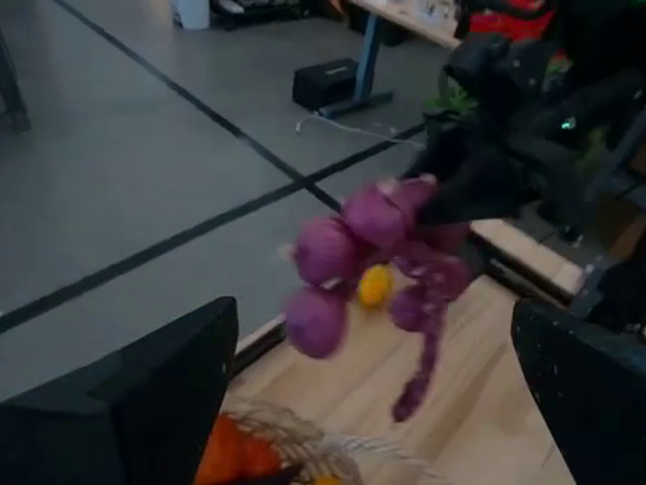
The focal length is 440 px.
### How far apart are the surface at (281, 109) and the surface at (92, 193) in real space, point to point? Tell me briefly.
Just about 1.39 metres.

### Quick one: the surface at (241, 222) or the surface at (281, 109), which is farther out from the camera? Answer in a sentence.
That's the surface at (281, 109).

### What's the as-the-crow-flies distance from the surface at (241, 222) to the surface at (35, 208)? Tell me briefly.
About 0.88 metres, straight-line.

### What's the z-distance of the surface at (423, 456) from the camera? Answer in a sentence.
The depth is 0.58 metres.

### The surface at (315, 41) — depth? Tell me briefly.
Around 4.02 metres.

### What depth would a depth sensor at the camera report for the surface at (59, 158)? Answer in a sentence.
I'd say 2.23 metres.

